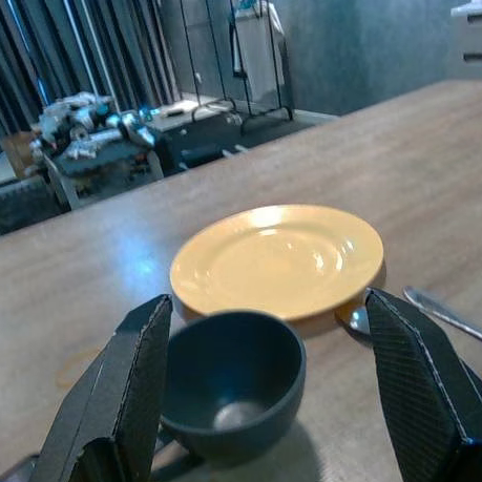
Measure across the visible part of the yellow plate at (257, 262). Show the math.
Physical size: about 19.7 cm
Endpoints: (173, 262), (381, 262)
Size in pixels = 381 - 173 = 208 px
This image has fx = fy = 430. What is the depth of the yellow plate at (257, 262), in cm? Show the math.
Distance from the camera = focal length * physical size / size in pixels = 430 * 19.7 / 208 = 40.7 cm
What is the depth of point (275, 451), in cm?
24.6
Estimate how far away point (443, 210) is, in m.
0.452
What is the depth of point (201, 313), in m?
0.350
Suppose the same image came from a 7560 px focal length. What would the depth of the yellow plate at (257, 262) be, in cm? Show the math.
Distance from the camera = focal length * physical size / size in pixels = 7560 * 19.7 / 208 = 716.0 cm
